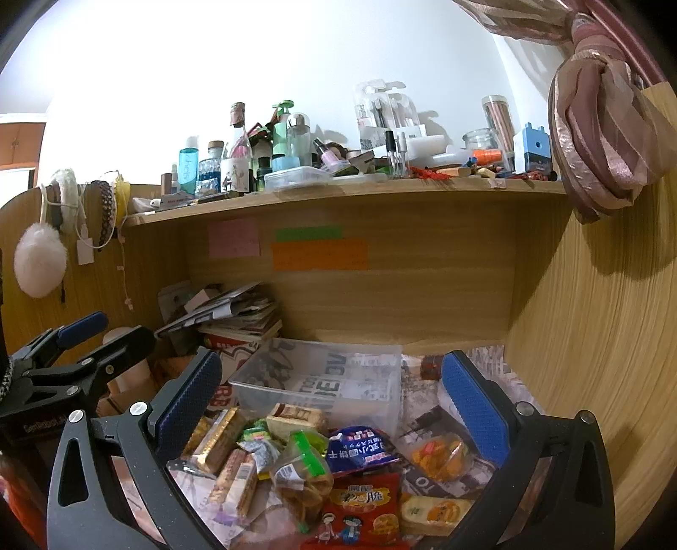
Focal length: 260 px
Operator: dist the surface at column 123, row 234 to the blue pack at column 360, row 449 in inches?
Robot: 22in
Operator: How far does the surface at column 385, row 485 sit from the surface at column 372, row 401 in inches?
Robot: 4in
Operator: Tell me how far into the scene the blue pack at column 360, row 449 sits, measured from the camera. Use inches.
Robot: 10in
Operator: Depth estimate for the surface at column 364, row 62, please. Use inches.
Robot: 17in
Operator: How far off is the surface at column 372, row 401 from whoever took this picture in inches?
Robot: 12in
